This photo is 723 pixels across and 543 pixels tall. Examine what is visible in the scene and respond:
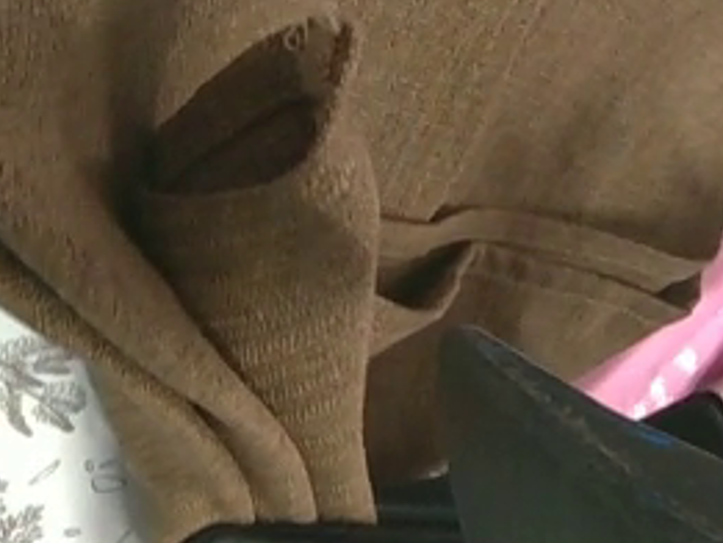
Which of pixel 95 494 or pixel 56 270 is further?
pixel 95 494

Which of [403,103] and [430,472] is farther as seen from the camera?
[430,472]

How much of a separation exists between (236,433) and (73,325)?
42 mm

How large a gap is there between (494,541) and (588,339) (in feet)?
0.725

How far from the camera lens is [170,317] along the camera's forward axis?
0.533ft

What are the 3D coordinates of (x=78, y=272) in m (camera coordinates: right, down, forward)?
(-0.039, 0.000, 0.147)

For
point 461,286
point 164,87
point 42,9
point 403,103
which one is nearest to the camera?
point 42,9

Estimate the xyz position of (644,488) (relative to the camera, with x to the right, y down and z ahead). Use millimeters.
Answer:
(22, 17, 93)

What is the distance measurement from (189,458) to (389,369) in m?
0.089

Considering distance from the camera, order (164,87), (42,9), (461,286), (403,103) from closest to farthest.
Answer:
(42,9) → (164,87) → (403,103) → (461,286)

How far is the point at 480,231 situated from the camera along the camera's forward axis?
0.270m

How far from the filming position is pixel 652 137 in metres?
0.320

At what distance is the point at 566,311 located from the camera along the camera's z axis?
12.78 inches

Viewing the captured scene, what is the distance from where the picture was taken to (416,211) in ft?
0.814

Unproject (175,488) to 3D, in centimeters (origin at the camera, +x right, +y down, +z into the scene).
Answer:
(-3.7, 4.3, 21.4)

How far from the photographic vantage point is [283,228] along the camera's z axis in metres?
0.157

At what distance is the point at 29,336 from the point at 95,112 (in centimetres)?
5.9

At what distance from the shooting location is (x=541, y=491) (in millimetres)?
110

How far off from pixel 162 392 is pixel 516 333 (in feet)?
0.529

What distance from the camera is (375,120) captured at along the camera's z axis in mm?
216

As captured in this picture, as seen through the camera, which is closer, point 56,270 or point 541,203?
point 56,270

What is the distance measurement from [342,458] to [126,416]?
4.1 cm

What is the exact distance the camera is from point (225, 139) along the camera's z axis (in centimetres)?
16.1
